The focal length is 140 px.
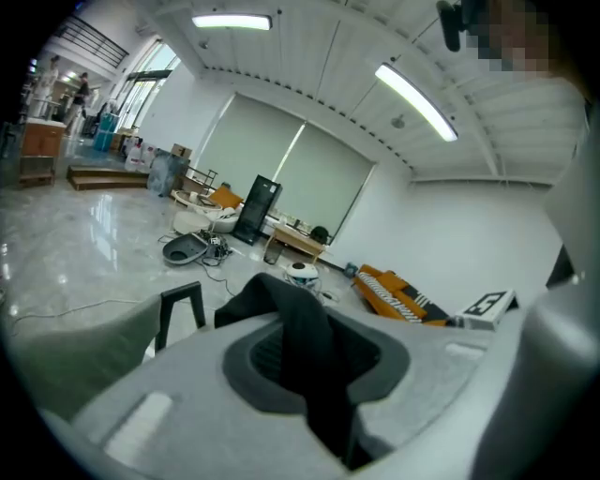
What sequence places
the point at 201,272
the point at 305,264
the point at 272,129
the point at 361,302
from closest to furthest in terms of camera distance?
the point at 201,272
the point at 305,264
the point at 361,302
the point at 272,129

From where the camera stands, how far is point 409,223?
2598 millimetres

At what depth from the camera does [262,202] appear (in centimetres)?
202.6

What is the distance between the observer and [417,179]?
256.7 centimetres

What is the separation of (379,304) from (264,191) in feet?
7.549

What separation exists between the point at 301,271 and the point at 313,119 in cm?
282.6

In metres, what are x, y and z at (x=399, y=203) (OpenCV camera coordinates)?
(2.182, -0.815, 2.971)

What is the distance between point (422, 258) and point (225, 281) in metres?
2.899

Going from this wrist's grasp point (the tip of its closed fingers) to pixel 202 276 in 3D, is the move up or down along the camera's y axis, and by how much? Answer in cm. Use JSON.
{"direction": "down", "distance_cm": 28.2}

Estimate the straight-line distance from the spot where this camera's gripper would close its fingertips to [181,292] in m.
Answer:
0.360

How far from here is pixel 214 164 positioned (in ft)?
8.025

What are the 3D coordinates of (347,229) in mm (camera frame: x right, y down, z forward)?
(863, -197, 3014)

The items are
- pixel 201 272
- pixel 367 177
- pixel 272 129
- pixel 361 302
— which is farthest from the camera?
pixel 367 177

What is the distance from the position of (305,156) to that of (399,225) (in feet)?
8.285

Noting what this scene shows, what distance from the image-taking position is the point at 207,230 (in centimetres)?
157.9

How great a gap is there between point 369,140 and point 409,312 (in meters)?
3.213

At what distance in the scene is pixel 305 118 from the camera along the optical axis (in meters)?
2.357

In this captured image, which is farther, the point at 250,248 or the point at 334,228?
the point at 334,228

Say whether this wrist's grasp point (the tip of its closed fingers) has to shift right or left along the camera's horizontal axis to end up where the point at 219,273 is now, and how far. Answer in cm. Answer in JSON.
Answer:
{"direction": "left", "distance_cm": 85.6}

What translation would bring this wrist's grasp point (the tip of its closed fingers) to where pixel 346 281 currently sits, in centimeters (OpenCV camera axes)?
(78.6, 84.1, 267.4)

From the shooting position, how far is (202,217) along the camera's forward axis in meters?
1.661

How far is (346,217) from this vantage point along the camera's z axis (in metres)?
3.075

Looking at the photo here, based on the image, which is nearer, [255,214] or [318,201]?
[255,214]

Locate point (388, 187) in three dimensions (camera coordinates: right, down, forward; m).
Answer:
(1.825, -1.159, 2.851)

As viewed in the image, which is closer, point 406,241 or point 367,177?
point 406,241

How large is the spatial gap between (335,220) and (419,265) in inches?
74.73

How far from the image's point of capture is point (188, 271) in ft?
3.314
